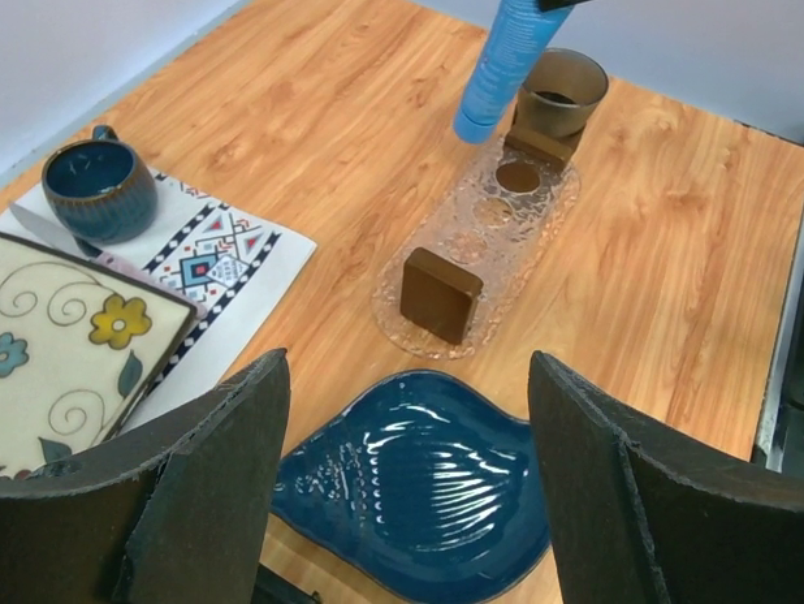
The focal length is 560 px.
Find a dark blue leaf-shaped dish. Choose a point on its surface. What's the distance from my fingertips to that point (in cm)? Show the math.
Where the fingertips would meet: at (408, 362), depth ≈ 14.9 cm
Dark blue leaf-shaped dish: at (409, 487), depth ≈ 39.0 cm
Ahead = object depth - fingertip depth = 39.0 - 14.9 = 24.1 cm
Right of the fingertips ≈ -0.2 cm
Down from the fingertips ≈ 11.5 cm
Distance = sqrt(ahead^2 + right^2 + down^2) = sqrt(24.1^2 + (-0.2)^2 + 11.5^2) = 26.7 cm
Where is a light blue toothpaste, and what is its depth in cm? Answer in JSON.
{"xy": [523, 27], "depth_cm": 29.9}
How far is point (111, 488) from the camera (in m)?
0.061
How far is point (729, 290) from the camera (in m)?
0.525
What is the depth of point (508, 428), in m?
0.412
